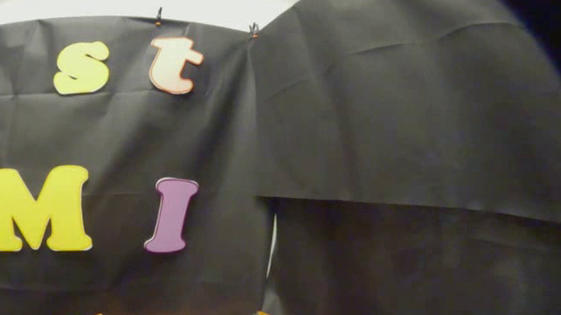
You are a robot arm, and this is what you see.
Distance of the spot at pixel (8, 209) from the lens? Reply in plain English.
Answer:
The spot at pixel (8, 209) lies at roughly 20.8 in from the camera.
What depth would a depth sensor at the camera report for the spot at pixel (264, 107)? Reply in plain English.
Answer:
From the lens, the spot at pixel (264, 107) is about 38.3 in away.
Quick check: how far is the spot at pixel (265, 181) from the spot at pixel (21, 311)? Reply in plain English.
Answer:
Between the spot at pixel (265, 181) and the spot at pixel (21, 311), the distance is 40.2 in.
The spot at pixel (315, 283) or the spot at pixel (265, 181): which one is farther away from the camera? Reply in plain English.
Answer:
From the camera's viewpoint, the farther of the spot at pixel (315, 283) and the spot at pixel (265, 181) is the spot at pixel (265, 181).
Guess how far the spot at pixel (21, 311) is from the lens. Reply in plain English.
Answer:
From where the picture was taken, the spot at pixel (21, 311) is about 18.5 in away.
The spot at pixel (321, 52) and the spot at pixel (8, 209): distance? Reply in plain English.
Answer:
The distance separating the spot at pixel (321, 52) and the spot at pixel (8, 209) is roughly 42.4 in.
